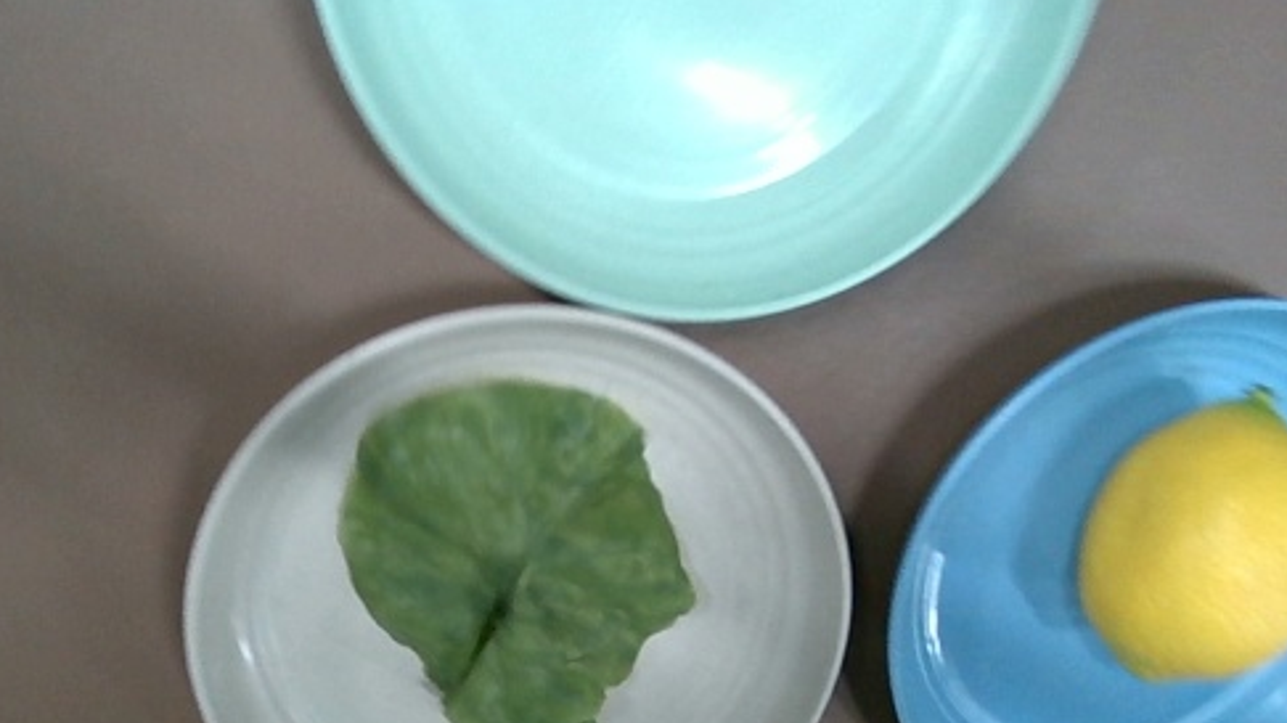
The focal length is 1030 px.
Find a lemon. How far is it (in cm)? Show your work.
Position in the image: (1211, 546)
Edge pixels: (1139, 444), (1279, 653)
Apparent span = √((1279 - 1139)² + (653 - 444)²) = 252 px
True span ≈ 7.4 cm
Distance = focal length · true span / apparent span = 1030 · 7.4 / 252 = 30.2 cm
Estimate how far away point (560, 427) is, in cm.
29.3
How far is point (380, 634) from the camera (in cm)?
31.7
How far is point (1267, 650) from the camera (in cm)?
30.5
